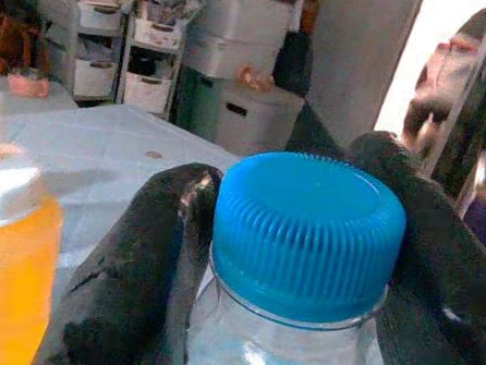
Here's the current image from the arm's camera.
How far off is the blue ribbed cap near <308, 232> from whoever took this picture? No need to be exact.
65 millimetres
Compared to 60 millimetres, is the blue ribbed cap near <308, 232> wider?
no
